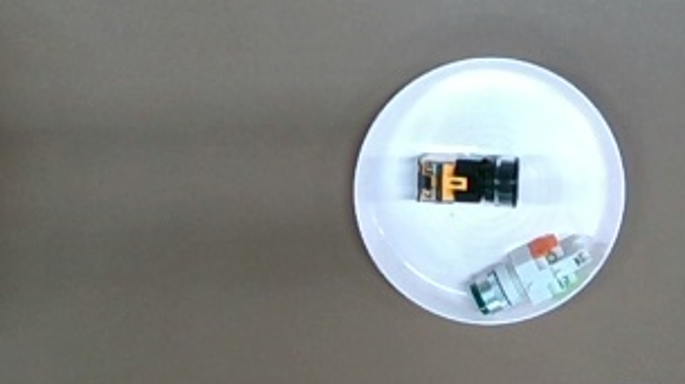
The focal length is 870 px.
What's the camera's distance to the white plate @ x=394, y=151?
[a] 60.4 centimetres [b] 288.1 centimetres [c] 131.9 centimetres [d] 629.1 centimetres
[a]
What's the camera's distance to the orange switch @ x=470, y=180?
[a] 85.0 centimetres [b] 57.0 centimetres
[b]
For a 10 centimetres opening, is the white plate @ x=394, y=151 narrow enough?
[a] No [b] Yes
[a]
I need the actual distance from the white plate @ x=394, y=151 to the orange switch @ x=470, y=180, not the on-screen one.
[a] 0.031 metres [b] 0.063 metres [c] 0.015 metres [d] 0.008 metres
[b]
